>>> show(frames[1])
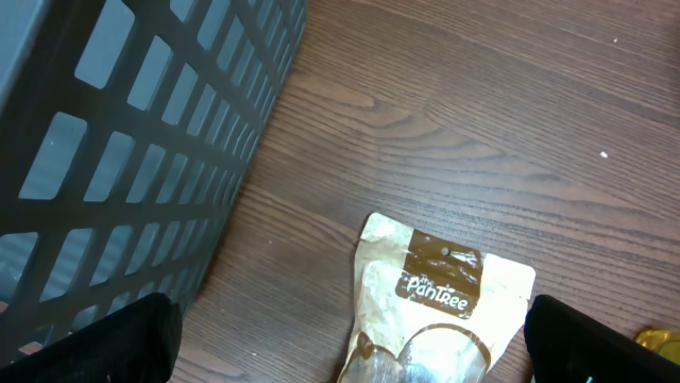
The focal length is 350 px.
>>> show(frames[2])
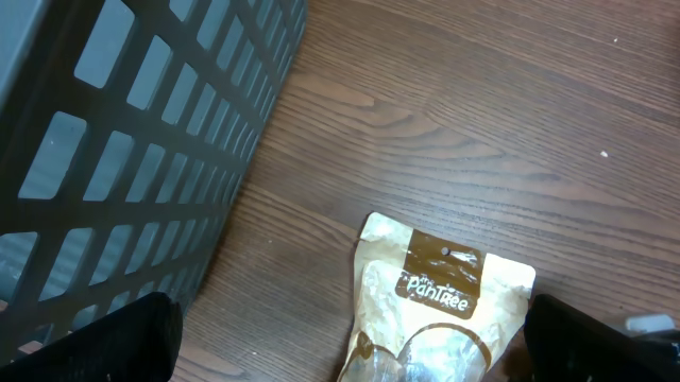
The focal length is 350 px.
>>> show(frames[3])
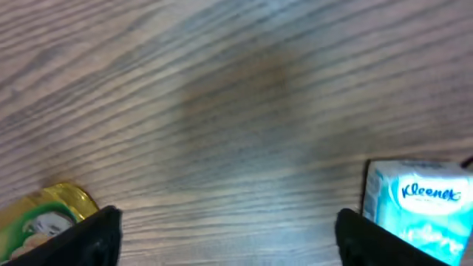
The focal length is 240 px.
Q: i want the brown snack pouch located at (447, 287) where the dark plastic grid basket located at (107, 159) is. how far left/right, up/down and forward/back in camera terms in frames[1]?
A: 179 millimeters to the left, 95 millimeters up and 172 millimeters back
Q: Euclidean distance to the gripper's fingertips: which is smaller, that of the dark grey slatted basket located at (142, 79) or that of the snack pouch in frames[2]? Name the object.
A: The dark grey slatted basket
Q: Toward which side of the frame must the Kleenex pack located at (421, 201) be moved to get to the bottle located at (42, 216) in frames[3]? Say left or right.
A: Left
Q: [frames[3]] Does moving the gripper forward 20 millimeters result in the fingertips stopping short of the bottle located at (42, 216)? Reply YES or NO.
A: YES
